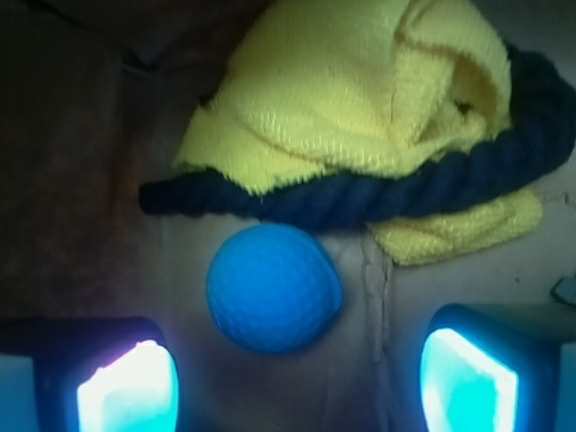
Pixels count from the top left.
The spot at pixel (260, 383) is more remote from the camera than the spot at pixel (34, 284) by 2 centimeters.
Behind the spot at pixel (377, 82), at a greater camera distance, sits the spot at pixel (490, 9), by 2 centimeters.
